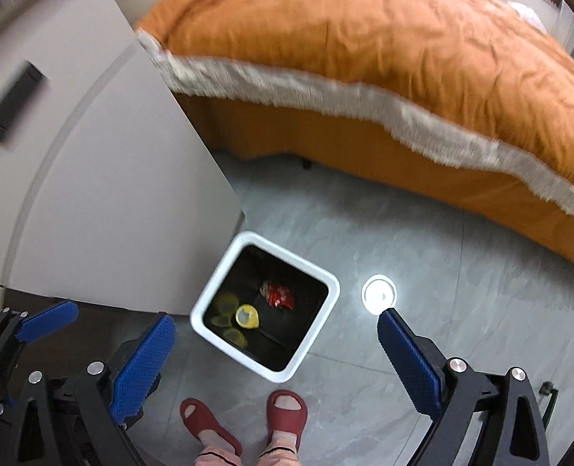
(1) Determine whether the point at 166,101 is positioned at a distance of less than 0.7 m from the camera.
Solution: Yes.
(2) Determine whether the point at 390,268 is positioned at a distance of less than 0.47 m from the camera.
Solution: No.
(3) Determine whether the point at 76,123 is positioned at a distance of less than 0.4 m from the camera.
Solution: Yes.
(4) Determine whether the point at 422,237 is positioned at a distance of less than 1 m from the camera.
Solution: Yes.
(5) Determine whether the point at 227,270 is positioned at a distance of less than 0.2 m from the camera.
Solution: No.
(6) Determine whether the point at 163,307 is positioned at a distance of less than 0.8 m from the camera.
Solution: Yes.
